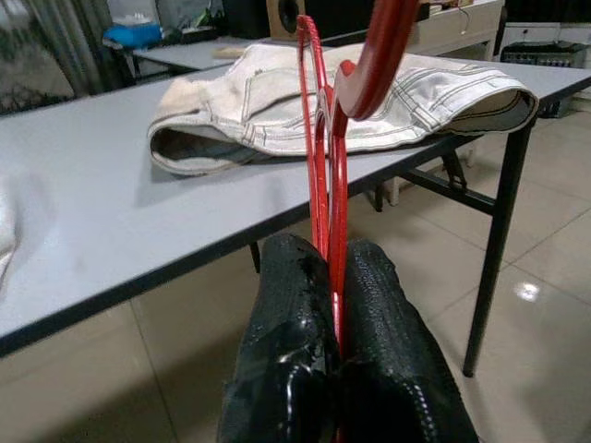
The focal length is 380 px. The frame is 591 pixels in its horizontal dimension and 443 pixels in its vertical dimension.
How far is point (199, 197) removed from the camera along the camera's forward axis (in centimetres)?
33.8

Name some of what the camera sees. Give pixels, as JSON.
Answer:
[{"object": "hanger", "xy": [326, 138]}]

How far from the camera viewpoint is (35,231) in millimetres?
321

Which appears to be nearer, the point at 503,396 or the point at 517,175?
the point at 517,175

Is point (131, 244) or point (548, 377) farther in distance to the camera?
point (548, 377)

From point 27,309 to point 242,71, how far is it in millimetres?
457

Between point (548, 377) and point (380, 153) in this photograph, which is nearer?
point (380, 153)

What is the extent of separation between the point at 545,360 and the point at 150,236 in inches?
39.13

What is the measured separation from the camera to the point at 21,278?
0.266 metres

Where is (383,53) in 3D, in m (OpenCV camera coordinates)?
(0.012, -0.024, 0.053)

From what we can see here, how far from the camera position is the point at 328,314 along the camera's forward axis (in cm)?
6.3

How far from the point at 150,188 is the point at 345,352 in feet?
1.124

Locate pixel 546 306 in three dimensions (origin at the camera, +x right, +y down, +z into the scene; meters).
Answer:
(0.686, 0.238, 1.021)

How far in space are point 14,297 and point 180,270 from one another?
0.109m

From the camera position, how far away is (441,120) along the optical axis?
360 millimetres

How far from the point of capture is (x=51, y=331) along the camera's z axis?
236 millimetres

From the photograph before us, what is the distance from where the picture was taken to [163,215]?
0.319 meters

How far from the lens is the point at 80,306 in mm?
240
